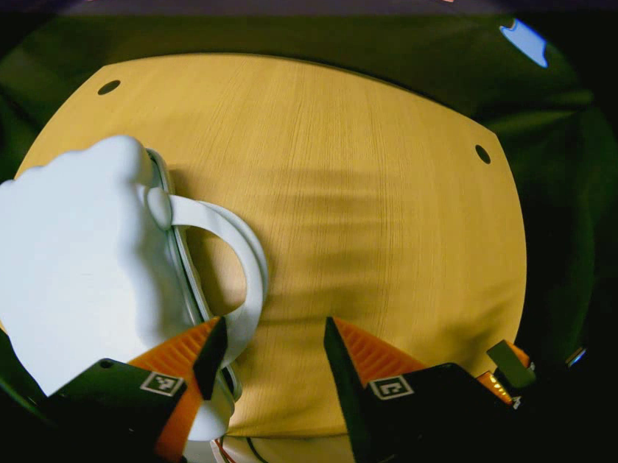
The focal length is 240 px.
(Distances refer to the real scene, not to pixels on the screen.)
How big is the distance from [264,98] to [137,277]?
0.347 m

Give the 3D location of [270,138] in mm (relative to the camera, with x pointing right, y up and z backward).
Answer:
(-51, 150, -305)

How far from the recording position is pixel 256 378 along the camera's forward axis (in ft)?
0.701

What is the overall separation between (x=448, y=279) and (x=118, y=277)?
15.41 inches

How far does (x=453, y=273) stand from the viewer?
31.2 centimetres

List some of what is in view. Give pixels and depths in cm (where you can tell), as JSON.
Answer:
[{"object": "wooden table", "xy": [370, 202], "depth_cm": 30.9}, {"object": "pale blue suitcase", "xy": [76, 277]}]

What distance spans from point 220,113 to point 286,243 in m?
0.245

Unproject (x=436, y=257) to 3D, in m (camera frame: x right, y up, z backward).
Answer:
(0.190, -0.044, -0.312)

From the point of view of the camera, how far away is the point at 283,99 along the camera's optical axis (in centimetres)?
32.8

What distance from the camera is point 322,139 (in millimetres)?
323

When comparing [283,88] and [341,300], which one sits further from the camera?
[283,88]

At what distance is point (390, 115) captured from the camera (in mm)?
371

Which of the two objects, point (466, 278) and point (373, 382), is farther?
point (466, 278)

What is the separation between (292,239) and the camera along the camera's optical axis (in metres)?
0.270

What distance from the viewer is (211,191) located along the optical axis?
0.265 m

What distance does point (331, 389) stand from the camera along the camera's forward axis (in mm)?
224

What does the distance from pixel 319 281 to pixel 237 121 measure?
276 mm
